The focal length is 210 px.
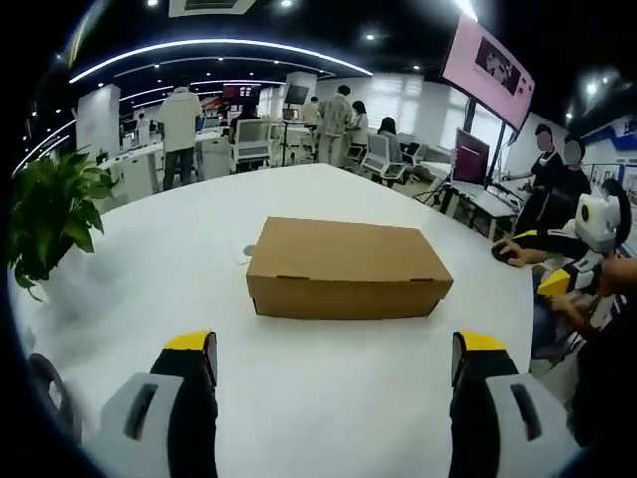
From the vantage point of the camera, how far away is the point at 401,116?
4.112 meters

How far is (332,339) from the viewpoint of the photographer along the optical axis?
28.3 centimetres

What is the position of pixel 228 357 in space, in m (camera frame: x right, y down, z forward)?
(-0.138, 0.154, 0.230)

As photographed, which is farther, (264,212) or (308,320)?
(264,212)

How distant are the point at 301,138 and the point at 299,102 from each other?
2.501 ft

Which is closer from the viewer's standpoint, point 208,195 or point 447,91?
point 208,195

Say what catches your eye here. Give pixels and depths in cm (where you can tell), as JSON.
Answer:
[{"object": "potted green plant", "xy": [50, 214]}, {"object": "white table", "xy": [328, 418], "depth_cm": 18.2}, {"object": "closed brown cardboard shoe box", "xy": [343, 267], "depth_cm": 27.7}]

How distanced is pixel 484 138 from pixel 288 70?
18.629ft

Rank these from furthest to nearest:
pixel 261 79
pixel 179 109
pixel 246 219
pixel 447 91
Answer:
pixel 261 79 > pixel 447 91 > pixel 179 109 > pixel 246 219

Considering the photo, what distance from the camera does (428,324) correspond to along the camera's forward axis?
0.316 meters

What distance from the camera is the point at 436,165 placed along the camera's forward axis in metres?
2.040

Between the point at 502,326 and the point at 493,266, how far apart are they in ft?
0.811

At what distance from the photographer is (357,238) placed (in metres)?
0.340

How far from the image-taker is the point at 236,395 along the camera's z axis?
0.187m

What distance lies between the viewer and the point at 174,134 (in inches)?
63.95

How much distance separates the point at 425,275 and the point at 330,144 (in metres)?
3.681

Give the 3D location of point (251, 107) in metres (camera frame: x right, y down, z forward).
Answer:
(-1.024, -1.755, 2.164)

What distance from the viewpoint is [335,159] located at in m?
3.617
